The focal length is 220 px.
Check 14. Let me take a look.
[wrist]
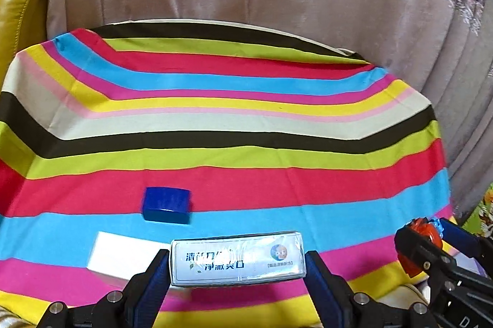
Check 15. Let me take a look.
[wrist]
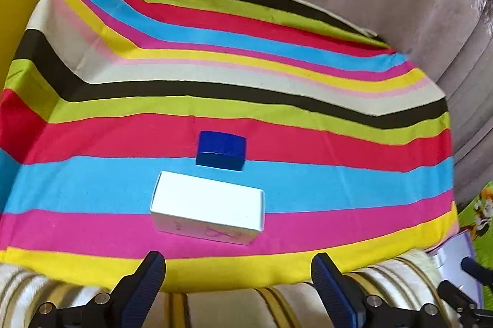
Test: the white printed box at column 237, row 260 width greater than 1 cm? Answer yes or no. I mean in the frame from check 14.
yes
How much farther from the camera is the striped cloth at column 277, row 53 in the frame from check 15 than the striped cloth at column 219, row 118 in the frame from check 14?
6.1 cm
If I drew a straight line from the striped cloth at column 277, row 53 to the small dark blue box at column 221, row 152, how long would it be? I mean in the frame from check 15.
around 37.3 cm
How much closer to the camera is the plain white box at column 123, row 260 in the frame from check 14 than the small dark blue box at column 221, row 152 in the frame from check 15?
6.2 cm
